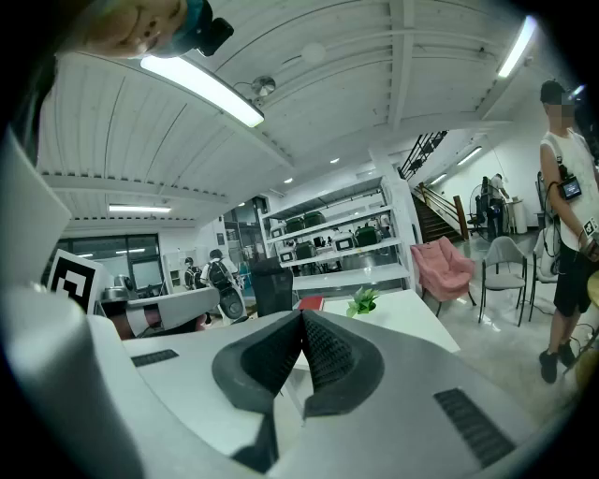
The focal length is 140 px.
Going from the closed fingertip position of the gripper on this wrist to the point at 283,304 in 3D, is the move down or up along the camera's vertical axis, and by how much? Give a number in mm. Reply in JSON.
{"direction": "down", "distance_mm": 587}

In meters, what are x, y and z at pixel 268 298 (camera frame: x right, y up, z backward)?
(-0.356, -0.620, -1.424)

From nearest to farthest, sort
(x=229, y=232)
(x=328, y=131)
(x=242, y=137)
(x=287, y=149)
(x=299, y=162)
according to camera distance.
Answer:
(x=242, y=137), (x=328, y=131), (x=287, y=149), (x=299, y=162), (x=229, y=232)

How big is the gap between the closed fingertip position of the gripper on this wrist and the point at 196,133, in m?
2.260

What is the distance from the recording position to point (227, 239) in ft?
17.294

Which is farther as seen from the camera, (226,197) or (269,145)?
(226,197)

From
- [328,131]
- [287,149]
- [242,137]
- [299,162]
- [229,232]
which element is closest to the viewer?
[242,137]

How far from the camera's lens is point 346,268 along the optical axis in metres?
4.276

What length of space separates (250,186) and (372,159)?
256.1 cm

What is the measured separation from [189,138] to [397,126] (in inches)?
122.31

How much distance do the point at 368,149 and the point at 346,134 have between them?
46.0 cm

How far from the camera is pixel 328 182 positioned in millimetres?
6154

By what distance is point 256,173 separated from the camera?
266.4 centimetres

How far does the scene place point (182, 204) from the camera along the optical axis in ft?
9.217

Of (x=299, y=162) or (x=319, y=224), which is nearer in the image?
(x=319, y=224)

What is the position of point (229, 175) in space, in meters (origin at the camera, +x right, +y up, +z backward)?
(-1.401, 1.283, -2.442)

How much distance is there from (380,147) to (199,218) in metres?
5.111

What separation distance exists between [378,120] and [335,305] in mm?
2788

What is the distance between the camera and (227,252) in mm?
5039

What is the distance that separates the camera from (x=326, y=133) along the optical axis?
199.1 centimetres

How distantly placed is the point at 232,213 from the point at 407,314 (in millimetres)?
6557

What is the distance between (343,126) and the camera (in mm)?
1876

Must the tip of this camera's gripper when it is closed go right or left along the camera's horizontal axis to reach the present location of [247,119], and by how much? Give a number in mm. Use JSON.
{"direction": "left", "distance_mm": 526}

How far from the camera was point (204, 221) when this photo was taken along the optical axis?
3943 millimetres

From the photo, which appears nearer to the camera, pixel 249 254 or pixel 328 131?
pixel 328 131

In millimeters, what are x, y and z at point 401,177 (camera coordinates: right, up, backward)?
(5112, 3245, -5937)

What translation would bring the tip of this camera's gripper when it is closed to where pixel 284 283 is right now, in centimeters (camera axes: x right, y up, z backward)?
(-17.1, -38.7, -129.2)
